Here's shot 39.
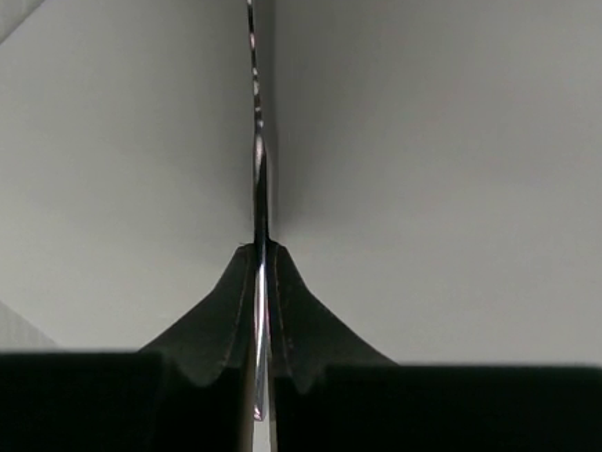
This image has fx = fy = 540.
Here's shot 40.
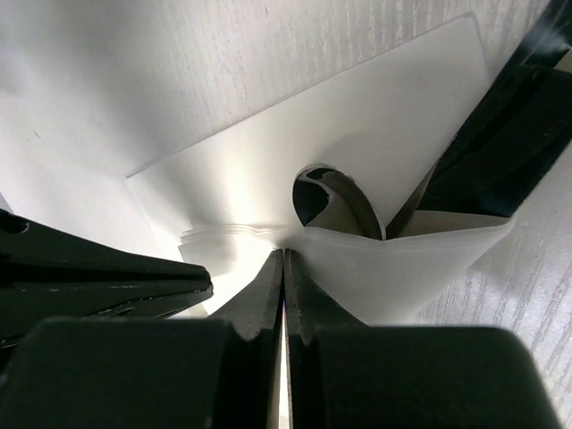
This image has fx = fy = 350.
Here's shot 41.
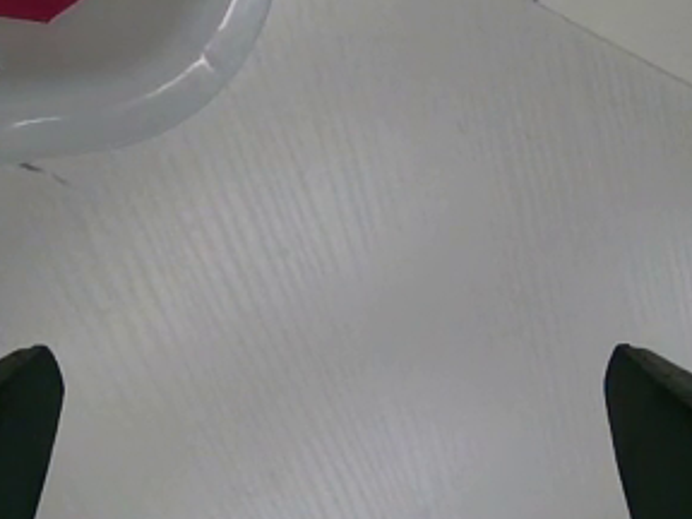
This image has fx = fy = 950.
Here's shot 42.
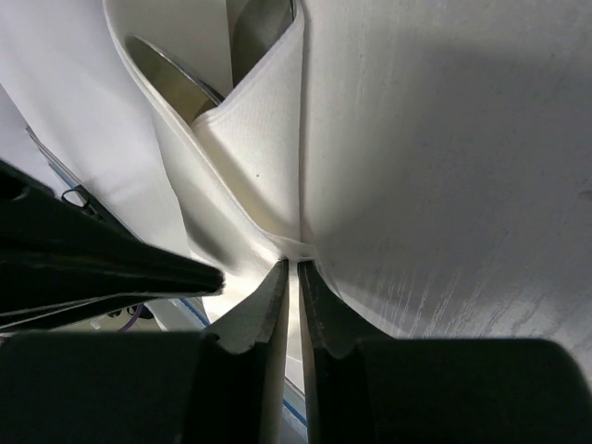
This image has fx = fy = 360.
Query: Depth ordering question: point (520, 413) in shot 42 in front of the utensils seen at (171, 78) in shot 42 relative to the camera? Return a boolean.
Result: True
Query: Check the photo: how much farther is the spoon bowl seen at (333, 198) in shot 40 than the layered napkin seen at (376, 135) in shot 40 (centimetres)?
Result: Approximately 2.4 centimetres.
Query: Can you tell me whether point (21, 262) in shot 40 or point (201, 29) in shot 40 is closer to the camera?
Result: Point (21, 262) in shot 40.
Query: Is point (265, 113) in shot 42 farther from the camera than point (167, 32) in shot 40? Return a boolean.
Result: False
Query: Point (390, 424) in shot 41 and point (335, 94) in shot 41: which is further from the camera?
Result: Point (390, 424) in shot 41.
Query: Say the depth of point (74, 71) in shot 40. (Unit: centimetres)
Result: Approximately 21.1 centimetres.
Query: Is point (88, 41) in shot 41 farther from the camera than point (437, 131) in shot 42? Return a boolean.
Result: True
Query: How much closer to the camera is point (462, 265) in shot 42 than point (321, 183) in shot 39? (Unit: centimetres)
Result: 5.5 centimetres.
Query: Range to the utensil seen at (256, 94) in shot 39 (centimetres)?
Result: Approximately 13.1 centimetres.
